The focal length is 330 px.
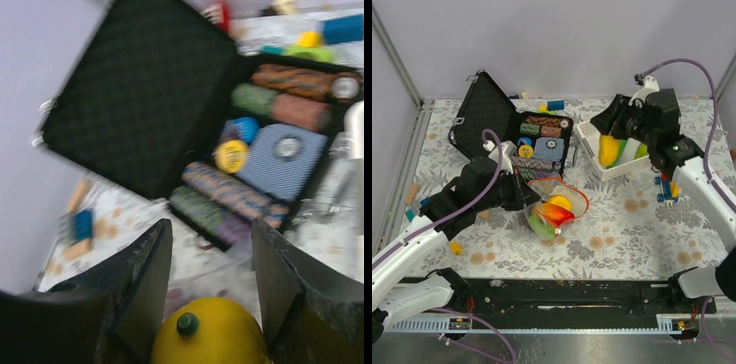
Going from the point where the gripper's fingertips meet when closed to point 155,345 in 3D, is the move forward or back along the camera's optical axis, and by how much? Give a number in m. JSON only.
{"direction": "back", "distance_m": 0.051}

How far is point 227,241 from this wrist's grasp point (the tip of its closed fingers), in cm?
29.8

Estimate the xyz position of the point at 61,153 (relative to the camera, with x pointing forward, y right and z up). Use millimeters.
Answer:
(494, -173, 41)

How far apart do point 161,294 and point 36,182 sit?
75.5 cm

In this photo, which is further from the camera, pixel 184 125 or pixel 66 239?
pixel 66 239

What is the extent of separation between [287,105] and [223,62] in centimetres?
15.2

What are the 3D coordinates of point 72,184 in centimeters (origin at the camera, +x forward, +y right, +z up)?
(85.3, -27.0, -0.7)

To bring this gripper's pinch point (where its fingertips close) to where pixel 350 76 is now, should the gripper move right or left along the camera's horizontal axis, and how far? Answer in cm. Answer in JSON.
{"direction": "right", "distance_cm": 20.7}

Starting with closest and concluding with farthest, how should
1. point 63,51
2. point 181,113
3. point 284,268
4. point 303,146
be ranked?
point 284,268
point 303,146
point 181,113
point 63,51

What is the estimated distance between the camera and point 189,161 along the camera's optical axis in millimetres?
531

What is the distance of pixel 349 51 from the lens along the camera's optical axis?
45.4 centimetres

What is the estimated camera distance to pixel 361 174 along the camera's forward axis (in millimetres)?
314

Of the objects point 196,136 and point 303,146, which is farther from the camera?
point 196,136

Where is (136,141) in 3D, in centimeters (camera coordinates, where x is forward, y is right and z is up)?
(52.4, -6.9, 6.2)

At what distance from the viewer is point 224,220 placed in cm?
44.4

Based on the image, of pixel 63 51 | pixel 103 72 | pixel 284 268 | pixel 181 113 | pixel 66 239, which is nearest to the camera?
pixel 284 268

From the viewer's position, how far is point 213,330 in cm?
9.1

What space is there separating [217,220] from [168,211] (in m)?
0.108

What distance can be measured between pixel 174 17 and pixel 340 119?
0.949 feet

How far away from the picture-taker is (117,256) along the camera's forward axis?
0.100 metres

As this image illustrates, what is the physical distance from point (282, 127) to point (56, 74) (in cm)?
54.7

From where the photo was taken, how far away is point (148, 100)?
0.517 m

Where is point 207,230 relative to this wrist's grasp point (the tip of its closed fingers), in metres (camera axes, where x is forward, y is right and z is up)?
(0.320, 0.023, -0.050)

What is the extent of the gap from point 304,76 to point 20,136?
0.601 metres

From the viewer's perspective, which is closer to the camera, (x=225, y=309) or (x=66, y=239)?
(x=225, y=309)

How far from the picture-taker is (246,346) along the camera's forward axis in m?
0.089

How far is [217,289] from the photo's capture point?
18.45 inches
